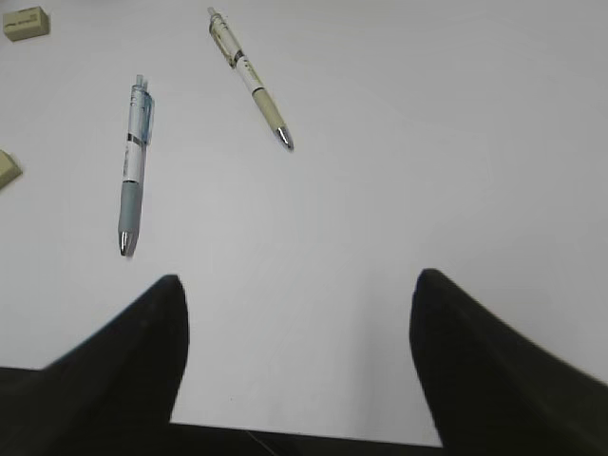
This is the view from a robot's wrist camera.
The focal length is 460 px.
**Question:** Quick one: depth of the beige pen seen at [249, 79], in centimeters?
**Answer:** 36.9 cm

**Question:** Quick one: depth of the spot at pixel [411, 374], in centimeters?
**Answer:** 29.9 cm

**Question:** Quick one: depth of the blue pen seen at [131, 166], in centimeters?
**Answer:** 34.4 cm

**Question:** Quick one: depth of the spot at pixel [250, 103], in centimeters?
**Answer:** 36.8 cm

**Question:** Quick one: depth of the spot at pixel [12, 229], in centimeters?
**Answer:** 34.1 cm

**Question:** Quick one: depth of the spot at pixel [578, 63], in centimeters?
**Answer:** 37.0 cm

